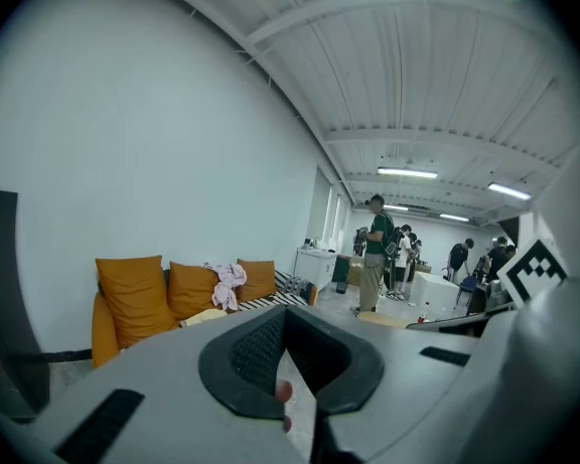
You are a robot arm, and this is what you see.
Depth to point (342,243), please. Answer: Somewhere near 524.1 cm.
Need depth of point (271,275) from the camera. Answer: Maybe 159.2 cm.
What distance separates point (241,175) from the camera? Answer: I'd estimate 133.1 cm.
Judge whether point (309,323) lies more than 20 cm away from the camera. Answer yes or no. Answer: no
